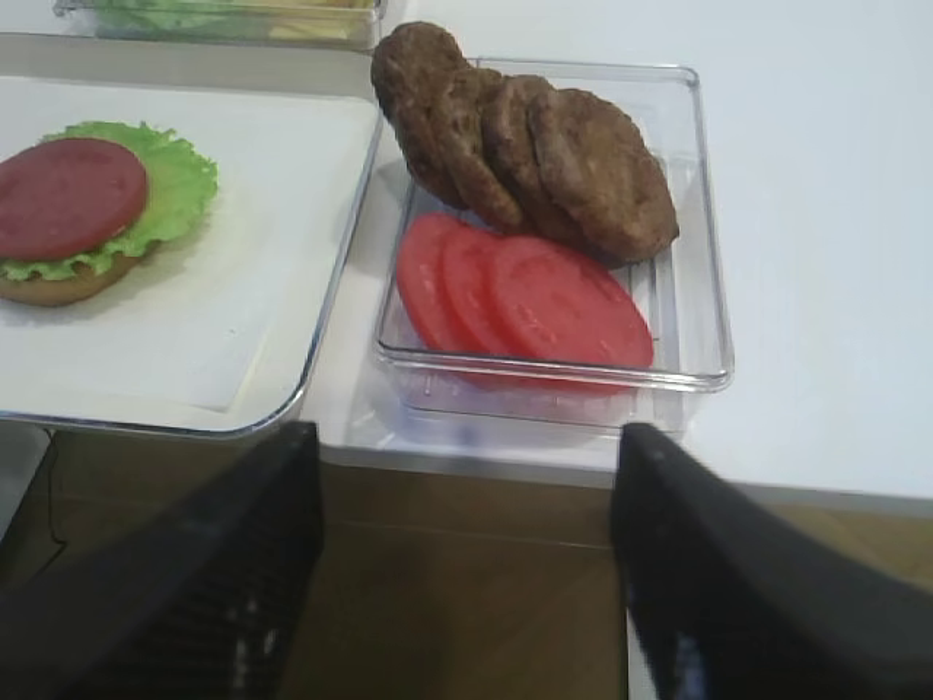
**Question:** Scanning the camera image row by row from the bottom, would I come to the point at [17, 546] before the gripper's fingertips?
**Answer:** Yes

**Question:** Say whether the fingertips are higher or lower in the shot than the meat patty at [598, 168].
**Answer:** Lower

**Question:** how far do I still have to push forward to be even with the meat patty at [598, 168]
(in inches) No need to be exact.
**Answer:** Approx. 9in

